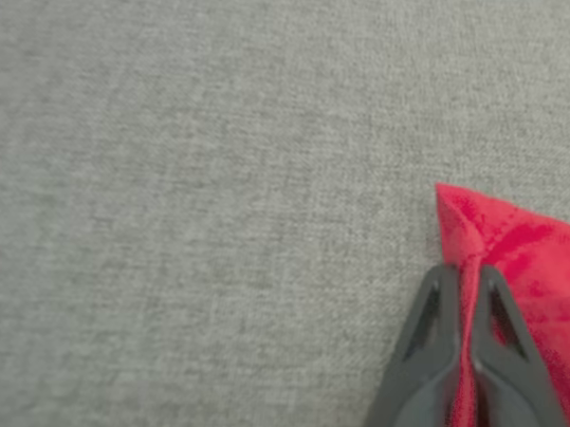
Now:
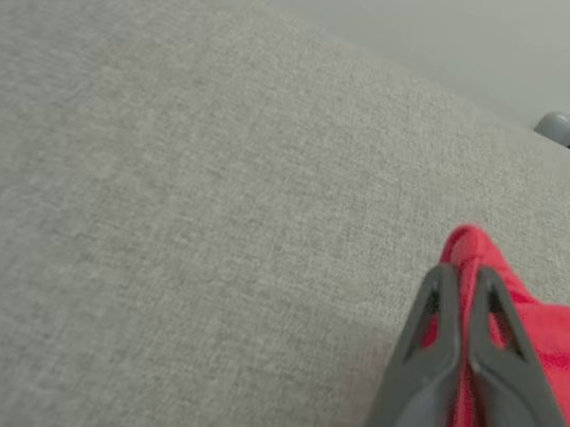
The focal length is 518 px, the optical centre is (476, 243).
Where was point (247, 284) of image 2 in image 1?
[107, 389]
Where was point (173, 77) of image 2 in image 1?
out of view
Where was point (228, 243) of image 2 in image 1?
[72, 320]
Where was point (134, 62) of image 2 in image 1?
out of view
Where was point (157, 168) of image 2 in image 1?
out of view
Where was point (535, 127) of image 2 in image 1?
out of view
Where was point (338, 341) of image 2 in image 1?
out of view
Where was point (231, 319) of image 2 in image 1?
out of view
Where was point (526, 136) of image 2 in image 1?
out of view
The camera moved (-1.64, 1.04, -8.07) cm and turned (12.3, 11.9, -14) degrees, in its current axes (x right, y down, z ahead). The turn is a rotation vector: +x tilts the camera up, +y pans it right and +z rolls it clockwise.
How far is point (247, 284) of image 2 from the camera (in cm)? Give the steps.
Same point in image 1: (107, 389)
Lens distortion: too large to triangulate
Depth by eye ≈ 14.2 cm
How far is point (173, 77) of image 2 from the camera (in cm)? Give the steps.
Same point in image 1: out of view, so can't triangulate
Depth by eye ≈ 18.0 cm
